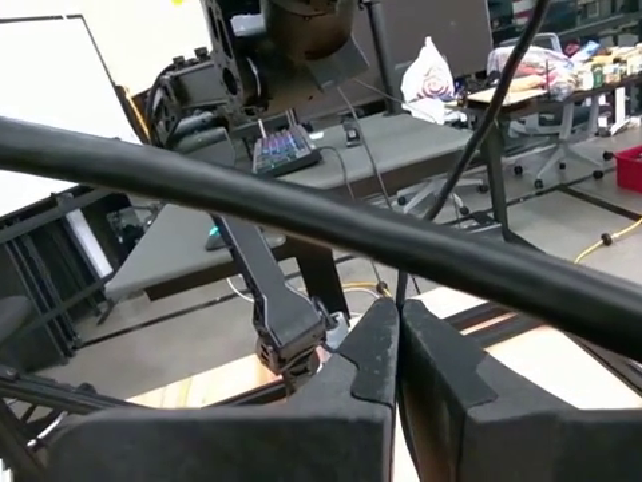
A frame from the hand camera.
If you measured from the camera, would the spot at pixel [460, 86] or the spot at pixel [171, 79] be closer? The spot at pixel [171, 79]
What is the depth value of the spot at pixel [446, 85]? Don't use digits. Two hundred seventy-eight centimetres
If I'm looking through this camera, how far away is the spot at pixel [562, 450]? Don't use digits. Three centimetres
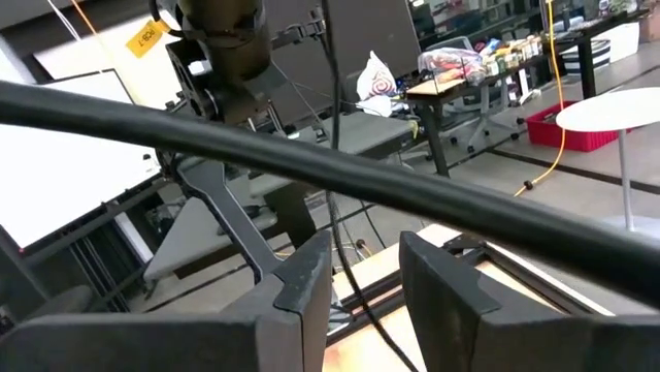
If you measured from the camera, would the spot at pixel [596, 137] or the spot at pixel [466, 109] be closer? The spot at pixel [596, 137]
What is the depth value of the spot at pixel [366, 292]? Don't use digits. Sixty-four centimetres
If I'm looking through this camera, how far away is the spot at pixel [46, 198]? Don't use digits. Two hundred thirteen centimetres
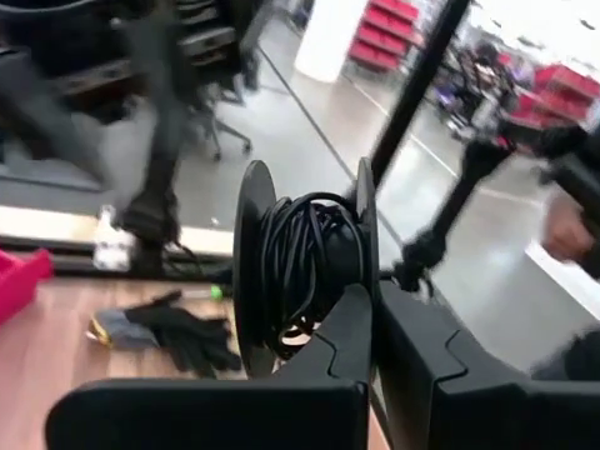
If you measured from the camera, would the spot at pixel [493, 364] or the spot at pixel [259, 318] be closer? The spot at pixel [493, 364]
What is the depth value of the spot at pixel [218, 155]? Don't use digits. Three hundred sixteen centimetres
If I'm looking through this camera, how far away is the spot at pixel [106, 301]? Don't use digits. Sixty-nine centimetres
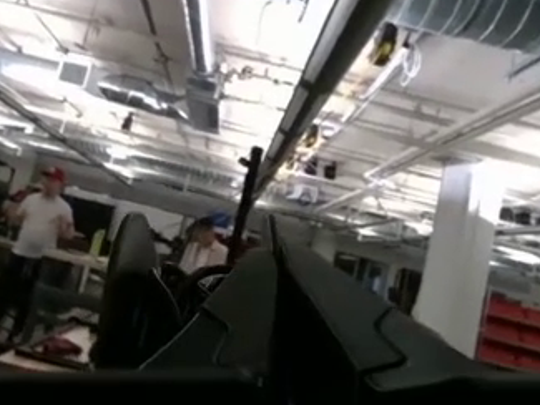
If you measured from the camera, would the spot at pixel [406, 166] or the spot at pixel [319, 35] be closer? The spot at pixel [319, 35]
What is the depth value of the spot at pixel [449, 131]? Don't use digits. Five hundred one centimetres
If I'm looking through this camera, how far away is the spot at pixel [406, 123]? Don't use digits. Five hundred twenty-nine centimetres
